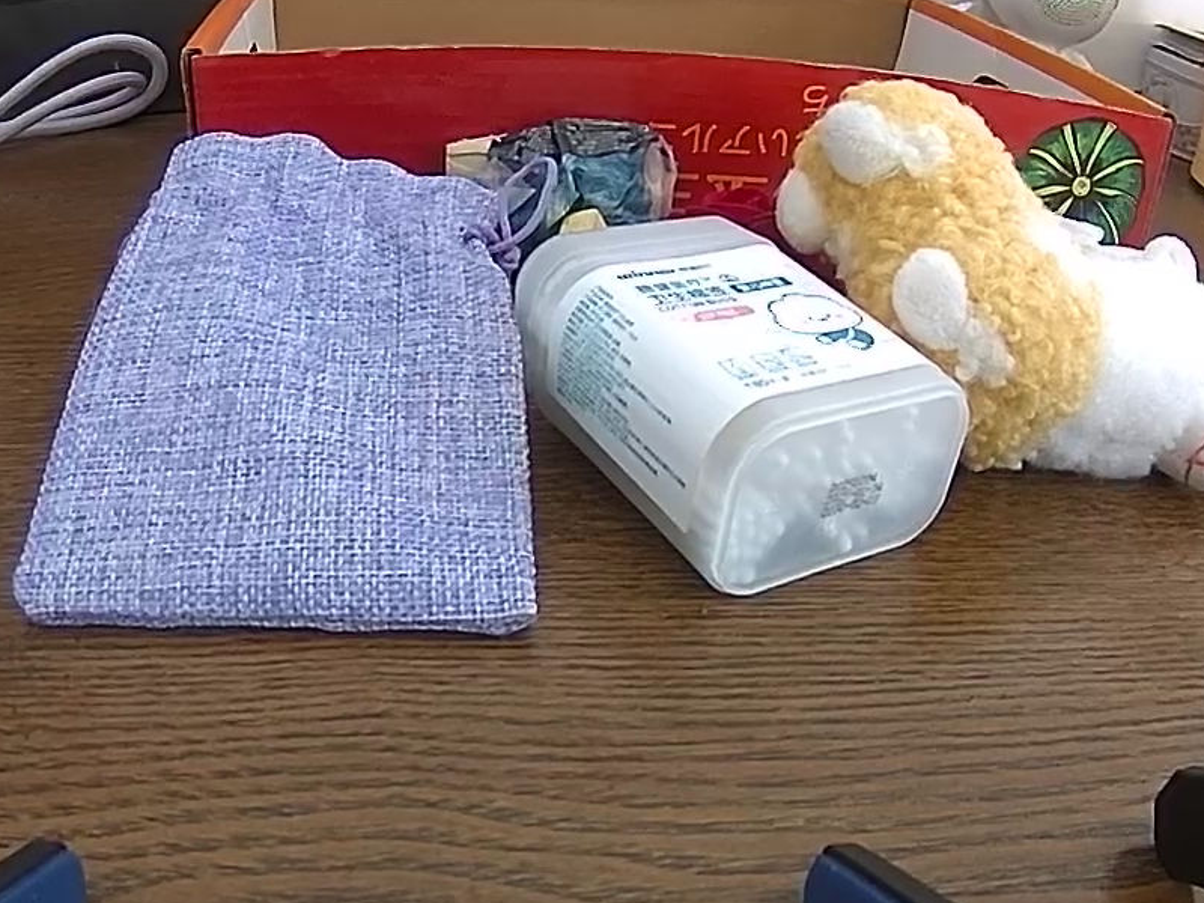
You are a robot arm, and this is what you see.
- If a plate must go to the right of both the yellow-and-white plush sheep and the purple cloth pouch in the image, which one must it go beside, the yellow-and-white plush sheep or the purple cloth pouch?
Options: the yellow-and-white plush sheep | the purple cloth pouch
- the yellow-and-white plush sheep
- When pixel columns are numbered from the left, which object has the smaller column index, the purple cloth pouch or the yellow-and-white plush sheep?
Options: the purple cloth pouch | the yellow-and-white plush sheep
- the purple cloth pouch
